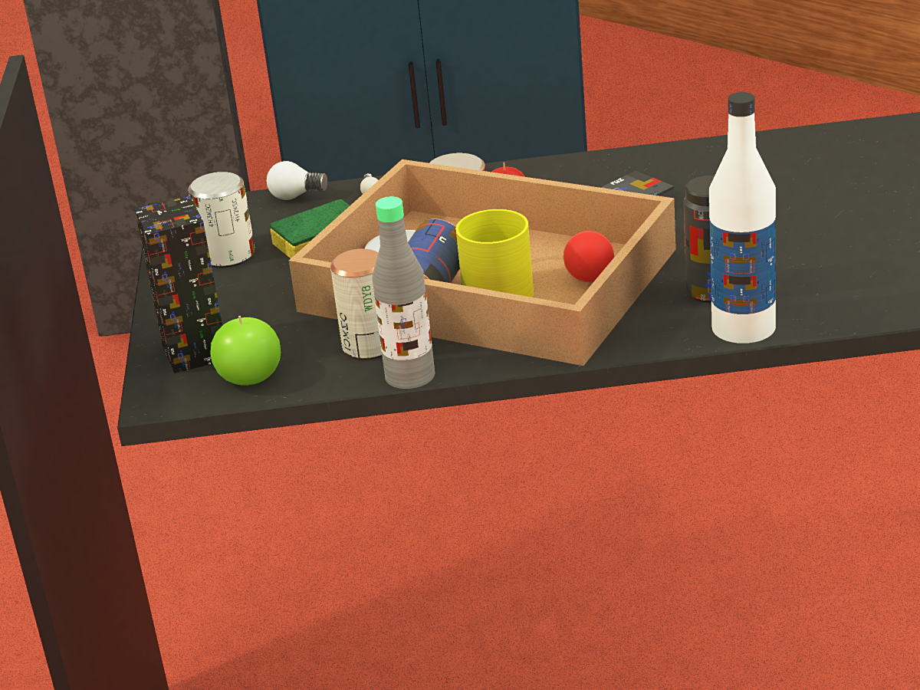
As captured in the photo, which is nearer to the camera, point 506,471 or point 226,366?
point 226,366

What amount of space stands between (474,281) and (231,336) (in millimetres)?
317

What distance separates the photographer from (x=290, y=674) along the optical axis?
3148 millimetres

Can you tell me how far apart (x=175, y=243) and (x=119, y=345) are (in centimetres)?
204.9

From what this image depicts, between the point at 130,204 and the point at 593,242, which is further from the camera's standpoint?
the point at 130,204

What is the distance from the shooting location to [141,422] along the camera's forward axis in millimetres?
2154

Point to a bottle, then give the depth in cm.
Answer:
[401, 303], 210.3 cm

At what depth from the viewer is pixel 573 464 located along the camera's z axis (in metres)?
3.602

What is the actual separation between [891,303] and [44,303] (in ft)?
3.646

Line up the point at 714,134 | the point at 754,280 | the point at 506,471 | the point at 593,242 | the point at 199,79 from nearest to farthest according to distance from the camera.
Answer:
the point at 754,280 < the point at 593,242 < the point at 506,471 < the point at 199,79 < the point at 714,134

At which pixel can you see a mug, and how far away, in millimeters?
[495, 251], 2243 millimeters

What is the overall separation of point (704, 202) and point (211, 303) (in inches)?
23.82

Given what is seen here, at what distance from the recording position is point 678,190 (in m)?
2.536

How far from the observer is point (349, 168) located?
414.8cm

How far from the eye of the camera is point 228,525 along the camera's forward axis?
3532 millimetres

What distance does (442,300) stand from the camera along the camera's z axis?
2221mm

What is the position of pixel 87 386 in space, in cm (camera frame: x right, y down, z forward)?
(-55.2, 6.2, 271.0)

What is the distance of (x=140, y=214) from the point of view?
218.5 centimetres

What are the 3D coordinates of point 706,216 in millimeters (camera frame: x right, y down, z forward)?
(296, -154, 2202)
